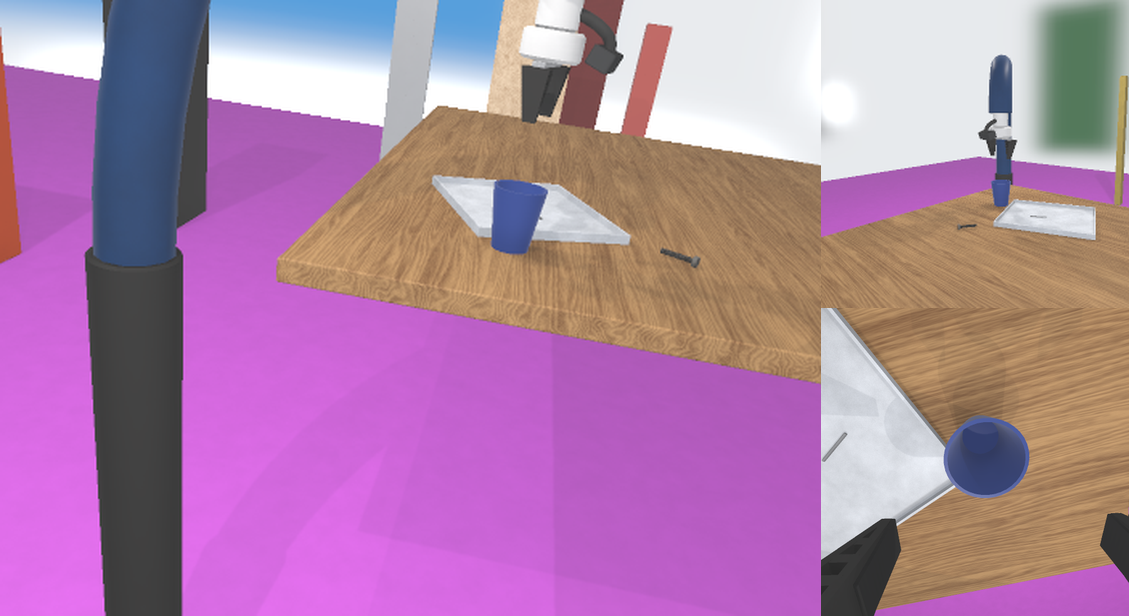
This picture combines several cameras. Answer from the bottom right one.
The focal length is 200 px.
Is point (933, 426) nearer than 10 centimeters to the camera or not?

No.

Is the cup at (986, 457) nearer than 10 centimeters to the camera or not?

No.

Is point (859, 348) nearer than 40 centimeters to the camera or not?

Yes.

